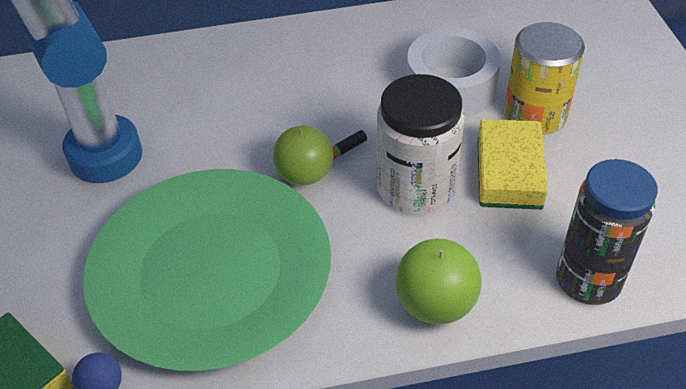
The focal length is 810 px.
camera-to-sponge at pixel [511, 164] distance: 86.7 cm
camera-to-surface at [226, 333] distance: 77.0 cm
camera-to-battery at pixel [349, 143] distance: 92.2 cm
